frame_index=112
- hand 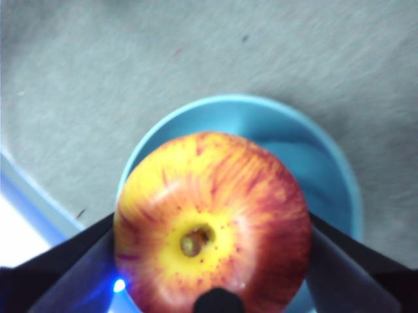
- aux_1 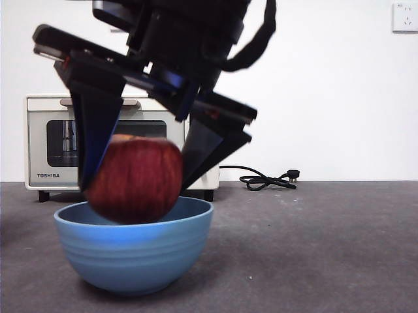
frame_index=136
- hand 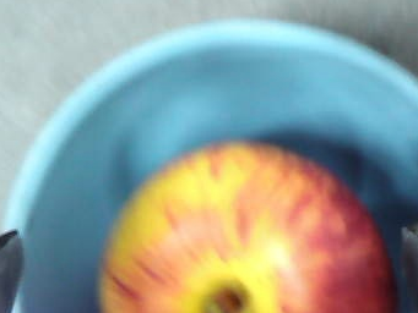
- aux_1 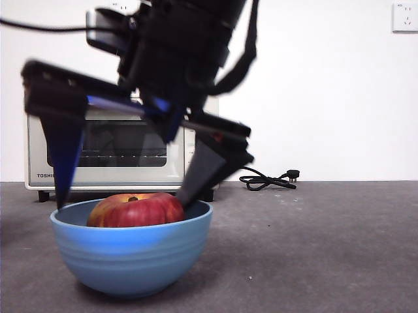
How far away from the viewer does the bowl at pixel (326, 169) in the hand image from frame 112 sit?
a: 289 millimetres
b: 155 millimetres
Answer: b: 155 millimetres
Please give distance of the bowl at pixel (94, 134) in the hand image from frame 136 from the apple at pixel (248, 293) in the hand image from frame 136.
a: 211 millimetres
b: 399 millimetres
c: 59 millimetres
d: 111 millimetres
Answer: c: 59 millimetres
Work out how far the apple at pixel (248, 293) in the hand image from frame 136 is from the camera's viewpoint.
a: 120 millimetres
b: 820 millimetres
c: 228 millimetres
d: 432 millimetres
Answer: a: 120 millimetres
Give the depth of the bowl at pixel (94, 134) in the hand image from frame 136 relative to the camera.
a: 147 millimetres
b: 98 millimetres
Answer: a: 147 millimetres
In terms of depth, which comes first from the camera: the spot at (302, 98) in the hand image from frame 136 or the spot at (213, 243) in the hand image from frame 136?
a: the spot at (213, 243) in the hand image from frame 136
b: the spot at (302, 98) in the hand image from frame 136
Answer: a: the spot at (213, 243) in the hand image from frame 136
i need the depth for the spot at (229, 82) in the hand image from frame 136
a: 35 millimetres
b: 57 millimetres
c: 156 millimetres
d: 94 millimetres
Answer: c: 156 millimetres
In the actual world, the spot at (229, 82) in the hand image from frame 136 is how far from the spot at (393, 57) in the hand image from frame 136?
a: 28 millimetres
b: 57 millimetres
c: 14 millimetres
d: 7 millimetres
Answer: b: 57 millimetres
